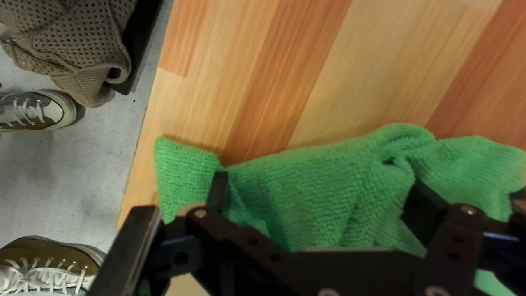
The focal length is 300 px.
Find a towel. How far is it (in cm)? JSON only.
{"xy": [329, 181], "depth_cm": 13.8}
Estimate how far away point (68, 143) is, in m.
0.802
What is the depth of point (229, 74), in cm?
14.8
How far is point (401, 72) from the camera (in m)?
0.141
